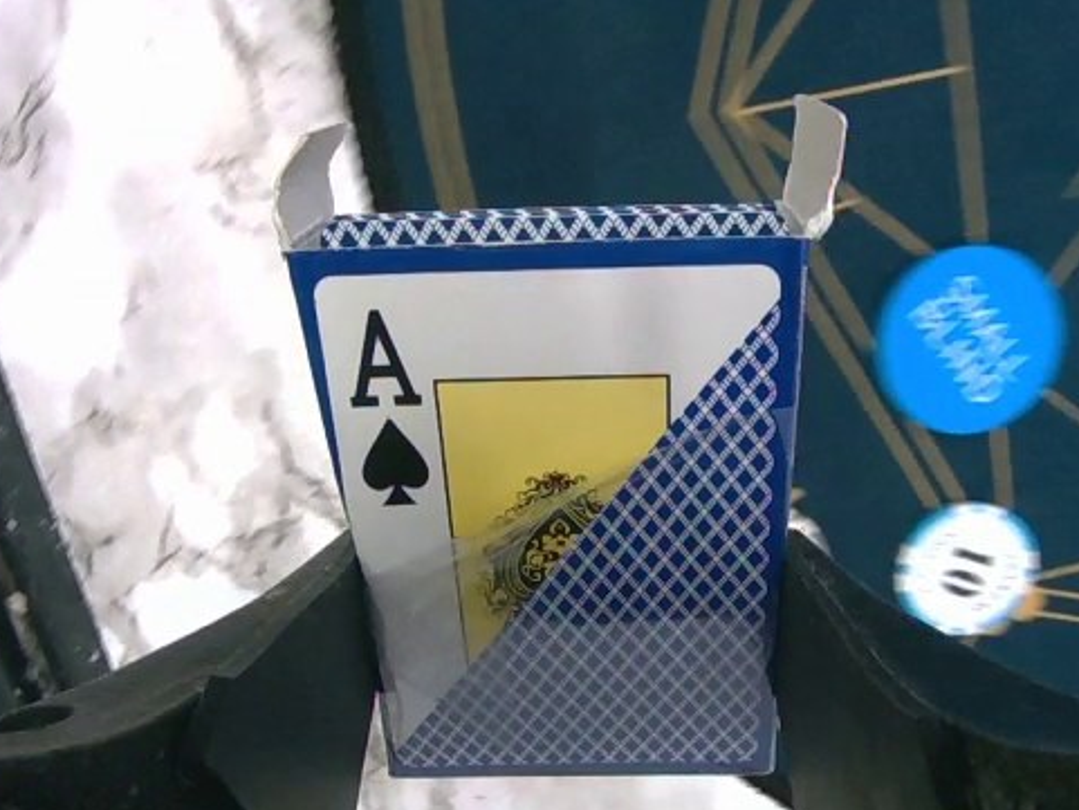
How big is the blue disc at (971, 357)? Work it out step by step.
Actual span ≈ 4.9 cm
Edge pixels: (971, 245), (971, 431)
Apparent span = 431 − 245 = 186 px
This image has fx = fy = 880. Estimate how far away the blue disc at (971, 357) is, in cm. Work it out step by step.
Depth = focal length × actual span ÷ apparent span = 880 × 4.9 ÷ 186 = 23.2 cm
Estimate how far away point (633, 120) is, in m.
0.216
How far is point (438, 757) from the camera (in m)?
0.141
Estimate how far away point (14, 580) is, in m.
0.236
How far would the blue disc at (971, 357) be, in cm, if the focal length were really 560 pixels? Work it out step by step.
Depth = focal length × actual span ÷ apparent span = 560 × 4.9 ÷ 186 = 14.8 cm
